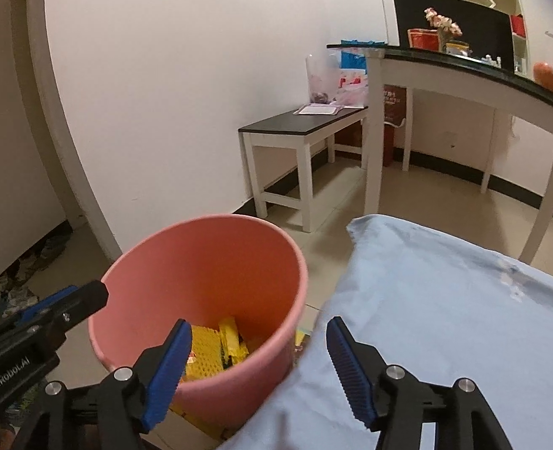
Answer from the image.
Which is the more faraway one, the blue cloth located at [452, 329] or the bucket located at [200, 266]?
The bucket
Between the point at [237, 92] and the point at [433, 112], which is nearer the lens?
The point at [237, 92]
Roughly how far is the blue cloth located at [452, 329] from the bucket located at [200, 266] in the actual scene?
Approx. 30.4 cm
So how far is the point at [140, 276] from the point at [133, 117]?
Approx. 58.4 cm
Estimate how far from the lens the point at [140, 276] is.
Approx. 28.2 cm
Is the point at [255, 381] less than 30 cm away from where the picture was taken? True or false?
True
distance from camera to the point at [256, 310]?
Approx. 33.1 cm
